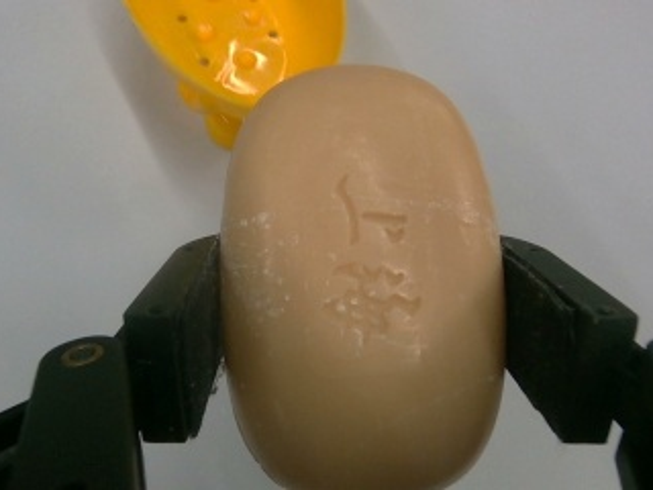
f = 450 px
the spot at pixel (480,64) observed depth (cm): 21.7
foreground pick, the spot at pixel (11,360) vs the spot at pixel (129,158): spot at pixel (11,360)
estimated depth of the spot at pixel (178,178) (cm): 18.8
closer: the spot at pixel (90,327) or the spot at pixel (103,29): spot at pixel (90,327)
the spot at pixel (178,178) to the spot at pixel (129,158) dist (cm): 2.4
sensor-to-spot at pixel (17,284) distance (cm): 17.1
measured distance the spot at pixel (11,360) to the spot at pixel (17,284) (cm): 2.9
